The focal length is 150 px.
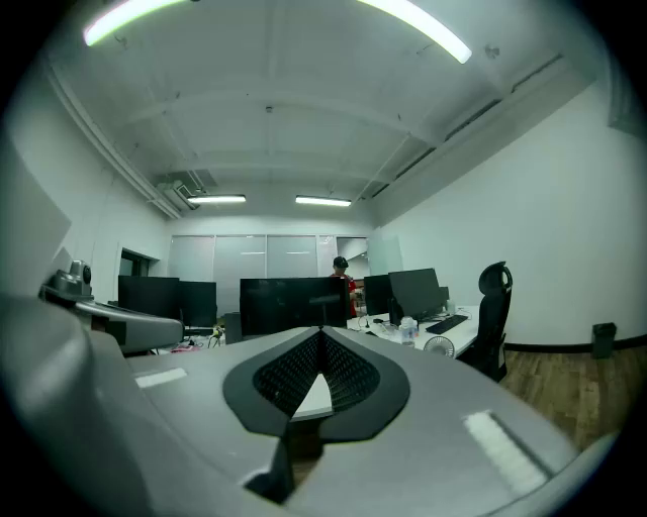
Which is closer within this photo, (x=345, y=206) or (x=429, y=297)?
(x=429, y=297)

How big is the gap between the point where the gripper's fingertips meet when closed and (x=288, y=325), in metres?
0.79

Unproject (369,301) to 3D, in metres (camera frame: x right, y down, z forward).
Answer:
(0.396, 0.434, 1.292)

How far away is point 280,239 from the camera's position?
3407 mm

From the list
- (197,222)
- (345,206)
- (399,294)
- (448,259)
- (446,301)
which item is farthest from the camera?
(345,206)

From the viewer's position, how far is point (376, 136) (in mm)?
2265

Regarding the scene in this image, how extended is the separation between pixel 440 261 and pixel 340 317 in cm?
226.3

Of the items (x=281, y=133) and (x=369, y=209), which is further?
(x=369, y=209)

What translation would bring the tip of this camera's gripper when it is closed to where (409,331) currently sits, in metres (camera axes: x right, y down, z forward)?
(0.473, 0.381, 0.611)

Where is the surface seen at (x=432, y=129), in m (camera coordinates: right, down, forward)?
(1.837, -2.117, 1.851)

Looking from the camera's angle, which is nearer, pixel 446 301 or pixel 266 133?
pixel 446 301

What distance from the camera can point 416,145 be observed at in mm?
2373

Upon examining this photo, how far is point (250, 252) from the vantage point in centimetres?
313.8

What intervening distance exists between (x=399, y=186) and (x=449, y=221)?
1630 mm

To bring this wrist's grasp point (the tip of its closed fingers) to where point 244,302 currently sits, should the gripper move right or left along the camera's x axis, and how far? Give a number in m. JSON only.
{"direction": "left", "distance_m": 0.435}

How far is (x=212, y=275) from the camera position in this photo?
9.181ft

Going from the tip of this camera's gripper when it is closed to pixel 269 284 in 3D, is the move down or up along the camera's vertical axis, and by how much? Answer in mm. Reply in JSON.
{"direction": "down", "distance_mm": 121}

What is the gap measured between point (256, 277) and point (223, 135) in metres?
2.78

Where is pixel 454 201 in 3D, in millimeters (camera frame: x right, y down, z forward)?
(2029, -808, 1896)

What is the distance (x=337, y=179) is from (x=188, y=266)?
386.4cm

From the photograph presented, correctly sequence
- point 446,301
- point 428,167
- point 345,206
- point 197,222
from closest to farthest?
point 446,301 → point 428,167 → point 197,222 → point 345,206

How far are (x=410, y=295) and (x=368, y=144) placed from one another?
2.77 metres

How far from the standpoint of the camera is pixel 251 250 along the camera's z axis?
10.358ft

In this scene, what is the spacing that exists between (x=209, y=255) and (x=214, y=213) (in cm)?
102.8

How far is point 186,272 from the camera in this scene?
263.9 cm

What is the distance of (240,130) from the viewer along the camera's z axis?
6.303 feet

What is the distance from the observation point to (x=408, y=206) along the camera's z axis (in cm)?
293.8
